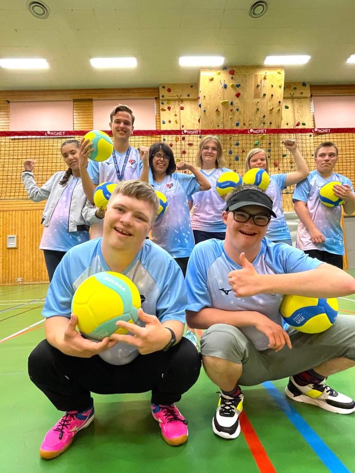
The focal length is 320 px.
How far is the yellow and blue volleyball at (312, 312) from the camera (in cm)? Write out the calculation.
Opposite edges: (280, 311), (338, 314)
Physical size: about 30.1 cm
Apparent size = sqrt((338 - 280)^2 + (314 - 311)^2) = 58 px
Distance = focal length * physical size / apparent size = 320 * 30.1 / 58 = 166.1 cm
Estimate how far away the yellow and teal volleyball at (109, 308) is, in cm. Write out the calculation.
Opposite edges: (71, 305), (141, 305)
Physical size: about 29.4 cm
Apparent size = 141 - 71 = 70 px
Distance = focal length * physical size / apparent size = 320 * 29.4 / 70 = 134.4 cm
